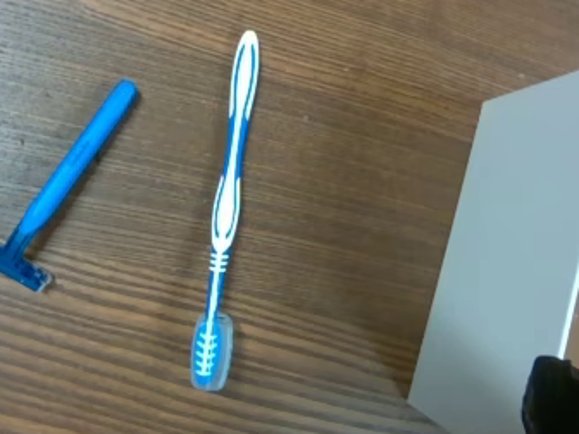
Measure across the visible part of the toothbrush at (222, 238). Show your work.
Real size ~ 18.3 cm
Opposite edges: (207, 390), (243, 35)
Size in the image = sqrt((243 - 207)**2 + (390 - 35)**2) = 357 px
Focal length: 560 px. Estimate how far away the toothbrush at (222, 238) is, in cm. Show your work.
Distance from the camera = focal length * real size / size in the image = 560 * 18.3 / 357 = 28.7 cm
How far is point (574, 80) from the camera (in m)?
0.26
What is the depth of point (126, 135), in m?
0.29
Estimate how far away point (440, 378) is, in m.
0.29
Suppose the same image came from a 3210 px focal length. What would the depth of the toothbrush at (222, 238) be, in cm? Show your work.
Distance from the camera = focal length * real size / size in the image = 3210 * 18.3 / 357 = 164.5 cm
